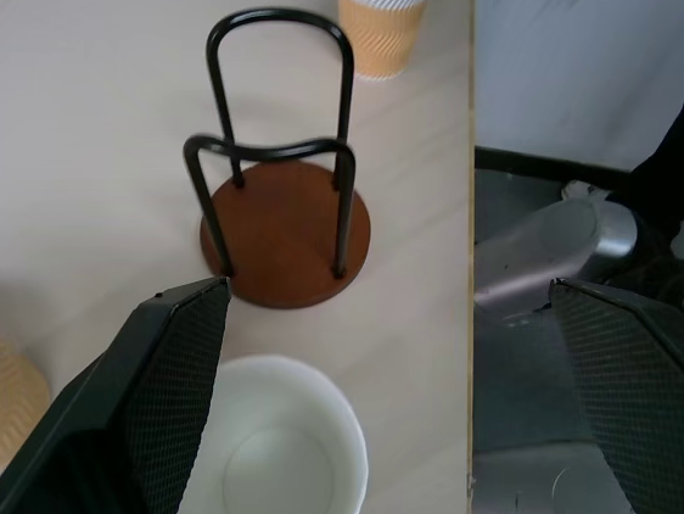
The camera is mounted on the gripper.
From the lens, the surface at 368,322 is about 11.0 inches away.
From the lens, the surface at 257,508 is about 9.1 inches away.
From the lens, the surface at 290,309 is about 11.0 inches away.
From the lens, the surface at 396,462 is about 9.7 inches away.
